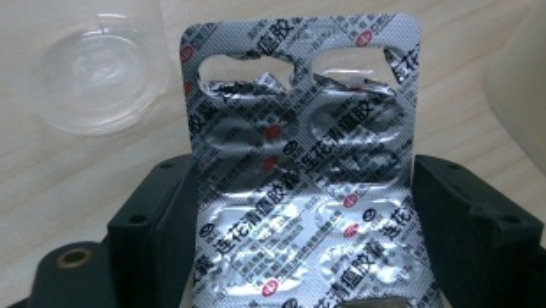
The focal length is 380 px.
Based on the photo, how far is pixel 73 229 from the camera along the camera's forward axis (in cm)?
11.0

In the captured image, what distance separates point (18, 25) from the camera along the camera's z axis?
143 mm

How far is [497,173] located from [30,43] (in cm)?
17.0

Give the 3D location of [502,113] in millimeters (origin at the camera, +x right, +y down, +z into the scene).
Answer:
(79, -14, 131)

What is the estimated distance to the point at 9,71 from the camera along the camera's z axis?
0.133 meters

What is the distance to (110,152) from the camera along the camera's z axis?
0.121 m

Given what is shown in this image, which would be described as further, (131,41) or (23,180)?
(131,41)

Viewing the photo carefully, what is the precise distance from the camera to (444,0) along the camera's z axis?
160 mm

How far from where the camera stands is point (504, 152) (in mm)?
128

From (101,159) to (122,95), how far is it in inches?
0.95

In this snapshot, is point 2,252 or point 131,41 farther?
point 131,41

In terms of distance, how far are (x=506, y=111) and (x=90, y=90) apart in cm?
14.2

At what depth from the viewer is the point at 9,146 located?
12.1 cm

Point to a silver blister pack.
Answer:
[303,183]

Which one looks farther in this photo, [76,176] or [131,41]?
[131,41]

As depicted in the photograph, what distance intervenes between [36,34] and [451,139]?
0.508ft

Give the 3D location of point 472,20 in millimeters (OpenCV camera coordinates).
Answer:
(82, -55, 156)

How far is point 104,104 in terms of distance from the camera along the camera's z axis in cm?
12.9
